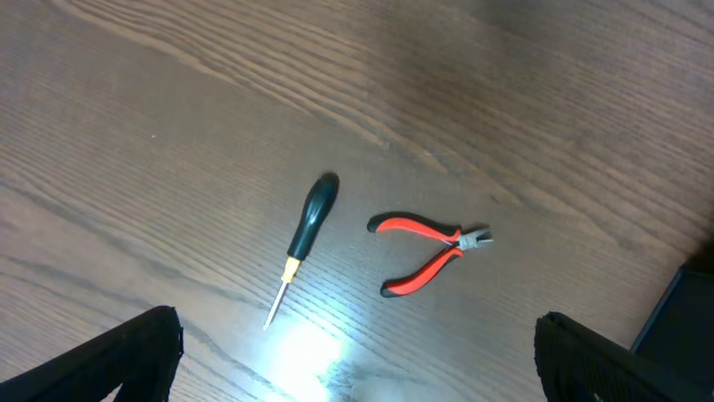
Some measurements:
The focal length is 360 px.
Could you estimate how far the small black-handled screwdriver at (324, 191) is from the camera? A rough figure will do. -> 33 cm
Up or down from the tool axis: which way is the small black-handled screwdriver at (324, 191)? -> down
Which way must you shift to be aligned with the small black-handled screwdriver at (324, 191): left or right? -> left
